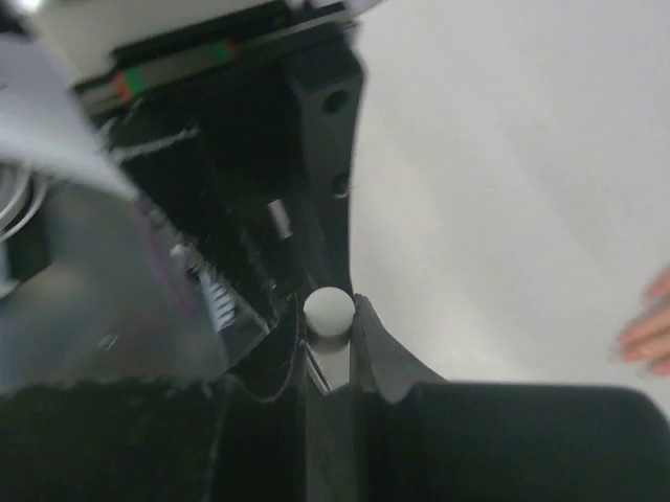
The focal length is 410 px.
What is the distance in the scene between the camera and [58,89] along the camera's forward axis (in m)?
0.337

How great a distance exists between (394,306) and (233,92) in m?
0.353

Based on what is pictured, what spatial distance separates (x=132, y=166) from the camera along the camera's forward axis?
0.096 meters

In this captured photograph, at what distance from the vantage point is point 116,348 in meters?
0.518

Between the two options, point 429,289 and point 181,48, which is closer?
point 181,48

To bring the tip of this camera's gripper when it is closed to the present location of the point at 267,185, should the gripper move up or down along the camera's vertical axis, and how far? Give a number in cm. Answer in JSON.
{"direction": "up", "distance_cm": 4.5}

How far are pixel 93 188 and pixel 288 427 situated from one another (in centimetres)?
67.8

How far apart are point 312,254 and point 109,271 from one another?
19.90 inches

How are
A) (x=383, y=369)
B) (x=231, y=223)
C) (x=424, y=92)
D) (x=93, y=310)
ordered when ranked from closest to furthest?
(x=383, y=369), (x=231, y=223), (x=424, y=92), (x=93, y=310)

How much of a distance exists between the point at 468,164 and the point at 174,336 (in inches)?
15.88

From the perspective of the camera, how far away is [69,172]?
353mm

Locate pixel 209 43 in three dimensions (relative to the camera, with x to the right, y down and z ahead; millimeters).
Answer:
(-32, -53, 101)

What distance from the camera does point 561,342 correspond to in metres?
0.380

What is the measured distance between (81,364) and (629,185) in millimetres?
671

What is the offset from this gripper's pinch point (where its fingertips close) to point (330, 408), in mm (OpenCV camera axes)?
(-5, 139, 271)

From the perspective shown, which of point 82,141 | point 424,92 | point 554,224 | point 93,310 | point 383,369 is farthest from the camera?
point 93,310

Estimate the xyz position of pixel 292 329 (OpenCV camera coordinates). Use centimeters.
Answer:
(-1.1, 1.9, 10.7)

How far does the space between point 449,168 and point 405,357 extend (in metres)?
0.410

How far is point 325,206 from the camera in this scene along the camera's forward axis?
13.8cm

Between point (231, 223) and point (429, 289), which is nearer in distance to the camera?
point (231, 223)

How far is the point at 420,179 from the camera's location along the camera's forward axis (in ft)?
1.543

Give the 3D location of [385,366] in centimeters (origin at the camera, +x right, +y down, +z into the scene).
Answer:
(1.0, 2.2, 8.3)

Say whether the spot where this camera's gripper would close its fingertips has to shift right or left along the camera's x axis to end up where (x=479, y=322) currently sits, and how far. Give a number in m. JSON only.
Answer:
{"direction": "right", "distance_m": 0.145}

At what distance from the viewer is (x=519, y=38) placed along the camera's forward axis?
1.601 ft

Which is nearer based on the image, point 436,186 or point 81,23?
point 81,23

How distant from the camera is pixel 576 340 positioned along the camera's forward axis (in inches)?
14.83

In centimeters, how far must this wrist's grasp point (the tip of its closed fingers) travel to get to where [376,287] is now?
30.2
